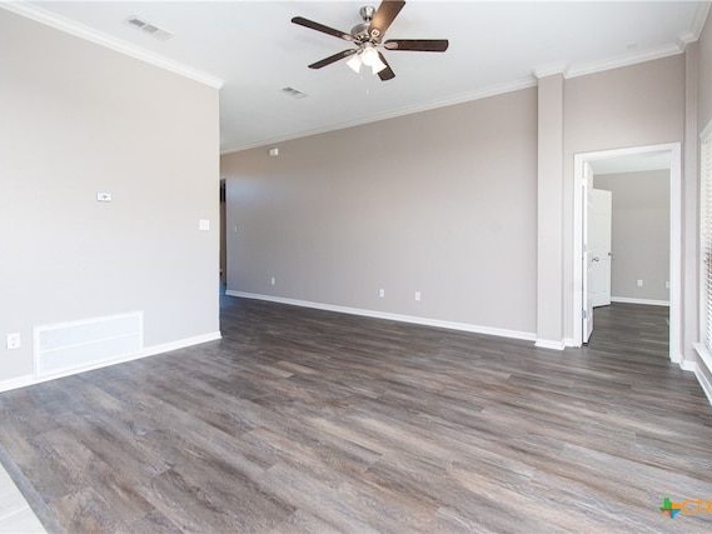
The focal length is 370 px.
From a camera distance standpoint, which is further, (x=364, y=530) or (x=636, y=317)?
(x=636, y=317)

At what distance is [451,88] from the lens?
4.39 meters

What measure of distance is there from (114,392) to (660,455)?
11.8 feet

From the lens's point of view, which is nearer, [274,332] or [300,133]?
[274,332]

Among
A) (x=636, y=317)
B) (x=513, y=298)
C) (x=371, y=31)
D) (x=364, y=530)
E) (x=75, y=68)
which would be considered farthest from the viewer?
(x=636, y=317)

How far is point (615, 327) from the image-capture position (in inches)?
193

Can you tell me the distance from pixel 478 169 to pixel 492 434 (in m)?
3.31

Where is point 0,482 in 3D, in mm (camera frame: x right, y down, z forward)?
(-1697, 1028, 1828)

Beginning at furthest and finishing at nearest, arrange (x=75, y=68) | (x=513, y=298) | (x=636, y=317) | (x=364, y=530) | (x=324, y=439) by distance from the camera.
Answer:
(x=636, y=317), (x=513, y=298), (x=75, y=68), (x=324, y=439), (x=364, y=530)

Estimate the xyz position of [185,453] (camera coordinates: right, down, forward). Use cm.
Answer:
(-92, 101, 204)

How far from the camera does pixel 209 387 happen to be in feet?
9.75

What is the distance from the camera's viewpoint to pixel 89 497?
1704mm

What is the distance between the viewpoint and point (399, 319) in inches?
211

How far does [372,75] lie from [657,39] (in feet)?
8.66

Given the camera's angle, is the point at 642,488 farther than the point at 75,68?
No

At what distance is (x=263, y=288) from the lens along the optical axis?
7079mm

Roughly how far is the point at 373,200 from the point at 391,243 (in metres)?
0.71

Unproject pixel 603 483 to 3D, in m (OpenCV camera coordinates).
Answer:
(1.18, 1.03, 1.75)

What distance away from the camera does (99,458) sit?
2.01m

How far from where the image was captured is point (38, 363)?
122 inches

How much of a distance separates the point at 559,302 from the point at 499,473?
8.64 ft

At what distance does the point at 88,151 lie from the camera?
3.34 meters

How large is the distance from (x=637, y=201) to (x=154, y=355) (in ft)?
26.5
